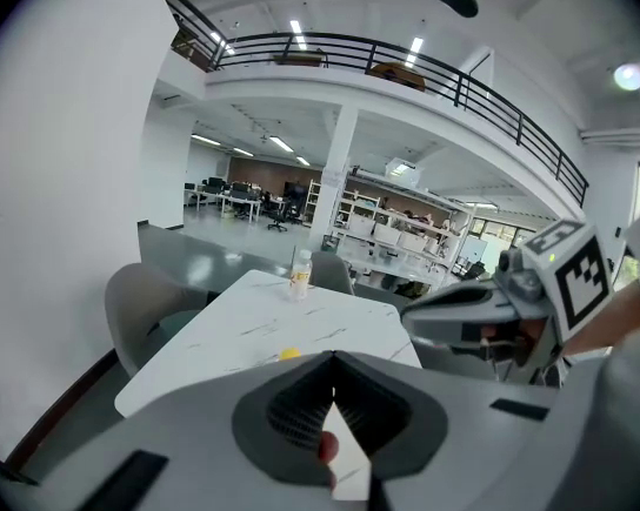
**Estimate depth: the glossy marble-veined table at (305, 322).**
54.4 cm, roughly.

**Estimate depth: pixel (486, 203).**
331.5 cm, roughly.

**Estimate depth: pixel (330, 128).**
290.8 cm, roughly.

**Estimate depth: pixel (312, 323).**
54.8 cm, roughly.

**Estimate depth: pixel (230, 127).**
386.2 cm, roughly.

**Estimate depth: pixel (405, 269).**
264.4 cm, roughly.

